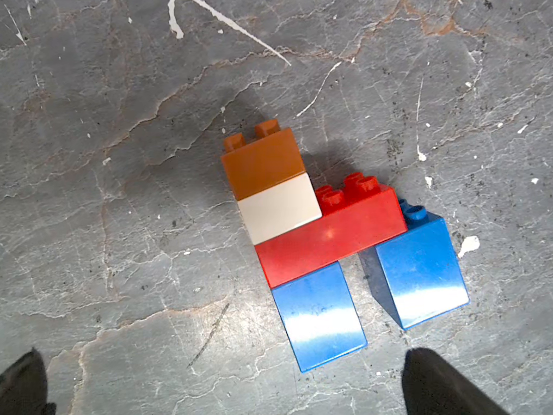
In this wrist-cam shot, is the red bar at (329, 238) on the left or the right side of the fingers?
Going by the photo, right.
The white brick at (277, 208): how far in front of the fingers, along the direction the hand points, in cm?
Still 6.7 centimeters.
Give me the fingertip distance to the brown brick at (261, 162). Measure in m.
Approximately 0.079 meters.
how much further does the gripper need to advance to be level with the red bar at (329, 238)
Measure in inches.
Around 2.5 inches to go.
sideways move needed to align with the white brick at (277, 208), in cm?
It's 2.0 centimeters right.
